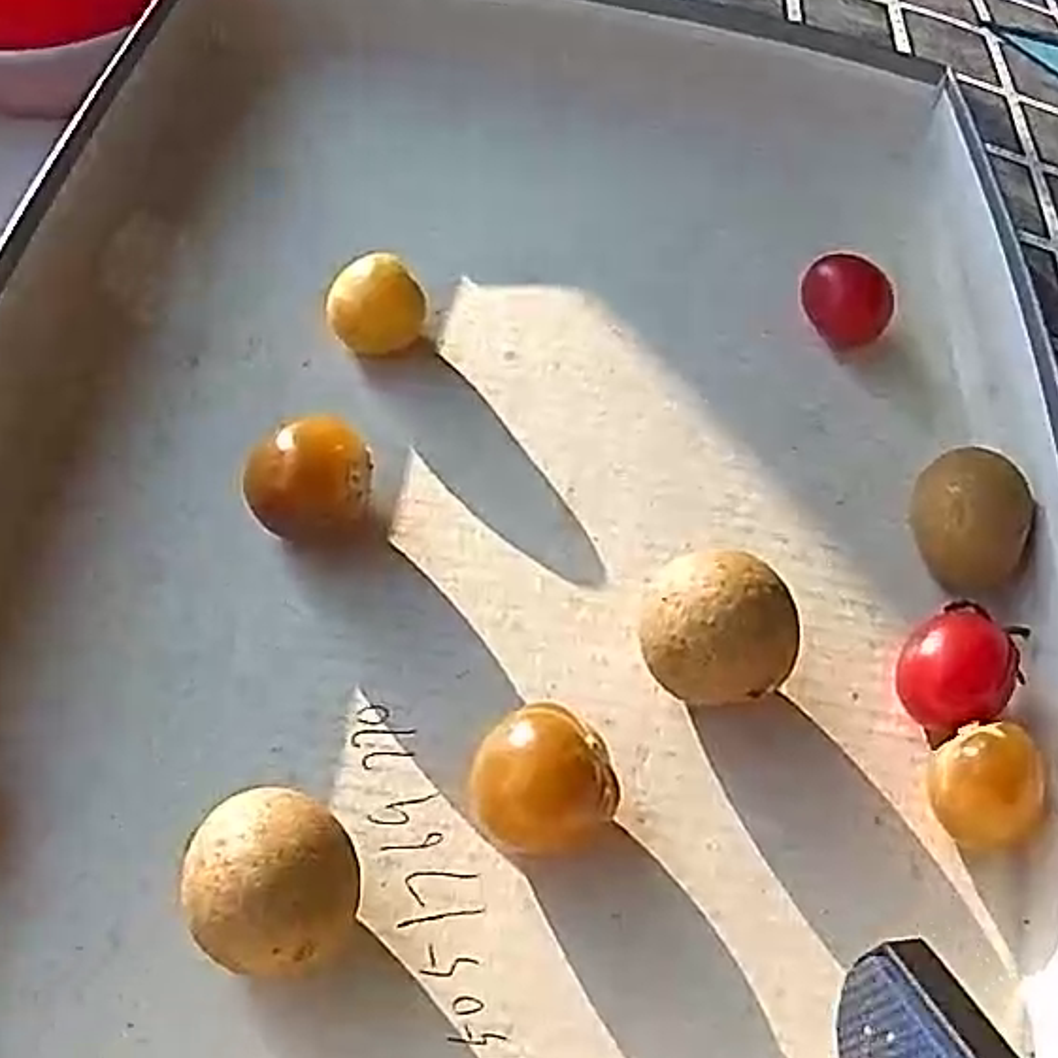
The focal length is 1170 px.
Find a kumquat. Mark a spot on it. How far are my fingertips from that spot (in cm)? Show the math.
Where the fingertips would meet: pixel (355, 915), depth: about 13.1 cm
Kumquat: pixel (545, 777), depth: about 16.7 cm
Ahead = object depth - fingertip depth = 16.7 - 13.1 = 3.6 cm
Right of the fingertips: about 2.8 cm
Down from the fingertips: about -1.1 cm
Distance = sqrt(ahead^2 + right^2 + down^2) = sqrt(3.6^2 + 2.8^2 + (-1.1)^2) = 4.7 cm
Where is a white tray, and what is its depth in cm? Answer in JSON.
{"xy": [46, 229], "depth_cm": 21.7}
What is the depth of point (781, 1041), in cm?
16.5
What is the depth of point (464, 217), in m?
0.262
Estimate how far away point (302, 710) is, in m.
0.193
